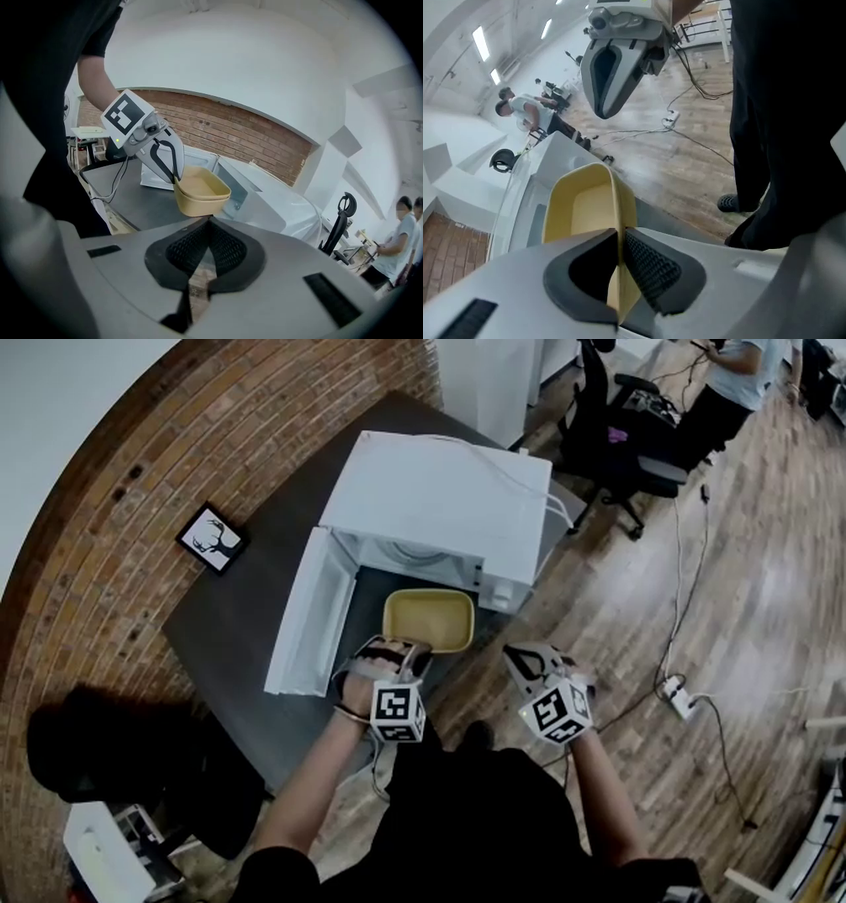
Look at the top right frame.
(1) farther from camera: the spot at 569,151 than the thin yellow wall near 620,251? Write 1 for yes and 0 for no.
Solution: 1
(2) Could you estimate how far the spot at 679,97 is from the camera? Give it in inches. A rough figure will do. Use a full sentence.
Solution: From where the picture was taken, the spot at 679,97 is about 58 inches away.
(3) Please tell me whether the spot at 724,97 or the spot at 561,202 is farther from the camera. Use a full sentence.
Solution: Of the spot at 724,97 and the spot at 561,202, the one sitting further away is the spot at 724,97.
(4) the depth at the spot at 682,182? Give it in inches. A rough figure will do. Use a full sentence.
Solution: The camera sees the spot at 682,182 at a depth of 42 inches.
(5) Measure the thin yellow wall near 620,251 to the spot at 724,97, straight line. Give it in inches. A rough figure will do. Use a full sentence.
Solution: The 3D distance between the thin yellow wall near 620,251 and the spot at 724,97 comes to 66 inches.
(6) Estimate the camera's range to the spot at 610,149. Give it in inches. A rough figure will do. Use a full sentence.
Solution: From the viewpoint of this photo, the spot at 610,149 is 69 inches away.
